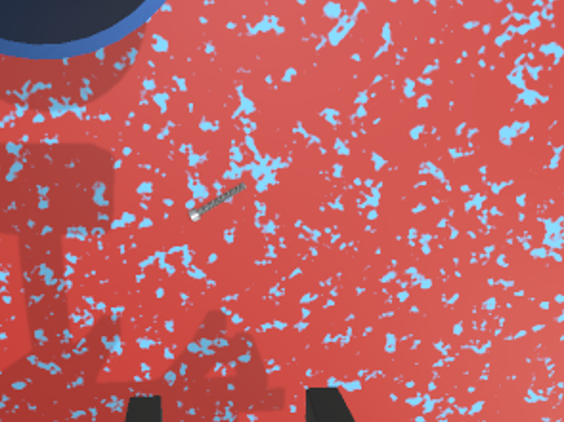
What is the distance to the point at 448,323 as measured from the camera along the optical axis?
272mm

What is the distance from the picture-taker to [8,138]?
21.9 centimetres

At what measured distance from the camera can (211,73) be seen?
0.223m

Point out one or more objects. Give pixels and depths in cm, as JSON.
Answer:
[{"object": "bolt", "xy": [215, 203], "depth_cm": 23.5}]

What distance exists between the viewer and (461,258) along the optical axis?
262mm

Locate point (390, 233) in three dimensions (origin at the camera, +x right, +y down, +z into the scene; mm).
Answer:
(42, 9, 254)

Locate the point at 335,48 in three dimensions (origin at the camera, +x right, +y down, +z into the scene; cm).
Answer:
(1.8, -5.6, 22.7)

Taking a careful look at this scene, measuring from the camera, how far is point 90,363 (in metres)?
0.254

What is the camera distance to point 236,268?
249 millimetres

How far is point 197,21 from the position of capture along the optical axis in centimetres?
21.6

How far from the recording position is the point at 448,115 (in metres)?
0.241
